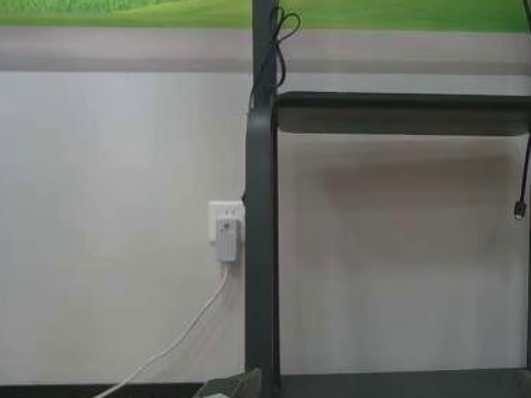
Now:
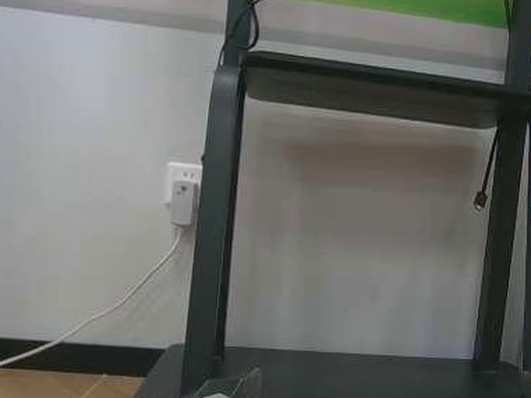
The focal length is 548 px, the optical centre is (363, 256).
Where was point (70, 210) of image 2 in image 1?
[122, 257]
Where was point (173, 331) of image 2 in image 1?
[232, 364]
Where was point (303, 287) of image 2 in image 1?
[350, 310]
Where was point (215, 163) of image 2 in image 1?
[256, 201]
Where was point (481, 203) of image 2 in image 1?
[521, 213]
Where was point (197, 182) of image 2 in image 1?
[239, 219]
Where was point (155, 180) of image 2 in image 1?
[198, 221]
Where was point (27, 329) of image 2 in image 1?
[92, 374]
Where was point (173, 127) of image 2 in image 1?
[211, 167]
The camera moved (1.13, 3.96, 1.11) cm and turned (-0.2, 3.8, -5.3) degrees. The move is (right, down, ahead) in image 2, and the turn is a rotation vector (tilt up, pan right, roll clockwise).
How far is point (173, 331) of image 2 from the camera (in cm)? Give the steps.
Match in image 1: (232, 364)
Lens distortion: small
With the camera's turn undone = (232, 364) rotated by (0.2, -3.8, 5.3) degrees = (183, 350)
Disparity in y = 350 - 331 = 19 px
Pixels from centre = 350 - 256 = 94 px
Depth = (focal length * move down - pixels from centre * move ahead) / disparity = (548 * 3.96 - 94 * 1.11) / 19 = (2170.08 - 104.34) / 19 = 2065.74 / 19 = 108.7 cm
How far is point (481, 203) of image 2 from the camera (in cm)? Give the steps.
Match in image 1: (521, 213)
Lens distortion: small
With the camera's turn undone = (521, 213) rotated by (0.2, -3.8, 5.3) degrees = (486, 225)
Disparity in y = 225 - 203 = 22 px
Pixels from centre = 225 - 256 = -31 px
Depth = (focal length * move down - pixels from centre * move ahead) / disparity = (548 * 3.96 - (-31) * 1.11) / 22 = (2170.08 - (-34.41)) / 22 = 2204.49 / 22 = 100.2 cm
